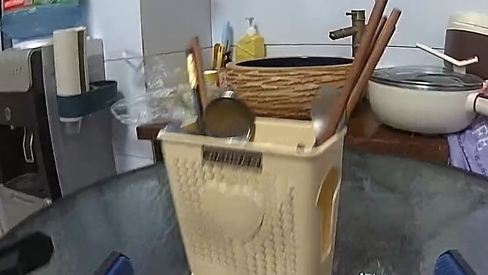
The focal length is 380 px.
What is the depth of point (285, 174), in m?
0.253
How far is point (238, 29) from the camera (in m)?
1.304
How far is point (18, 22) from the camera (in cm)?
81.8
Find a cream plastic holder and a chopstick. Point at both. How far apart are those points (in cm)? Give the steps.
Cream plastic holder: at (257, 207), depth ≈ 27.3 cm
Chopstick: at (344, 97), depth ≈ 28.2 cm
Difference in the image plane ≈ 10.5 cm
Depth difference = 28.2 - 27.3 = 0.9 cm
Distance = √(difference in the image plane² + depth difference²) = √(10.5² + 0.9²) = 10.5 cm
